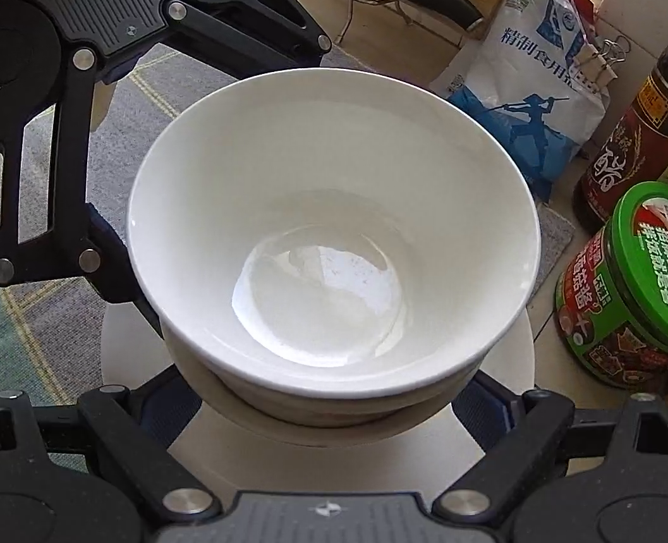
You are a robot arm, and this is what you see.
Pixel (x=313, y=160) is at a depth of 153mm.
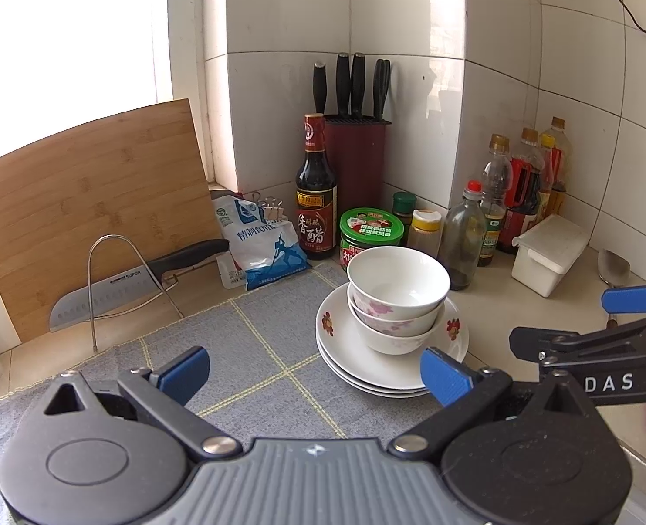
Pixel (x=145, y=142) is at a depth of 387mm.
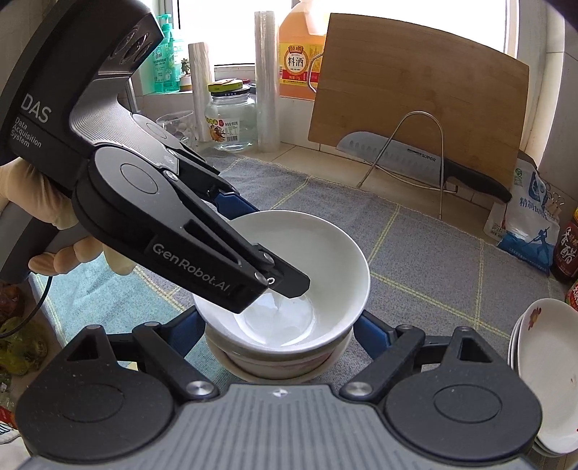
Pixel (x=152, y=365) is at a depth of 70mm.
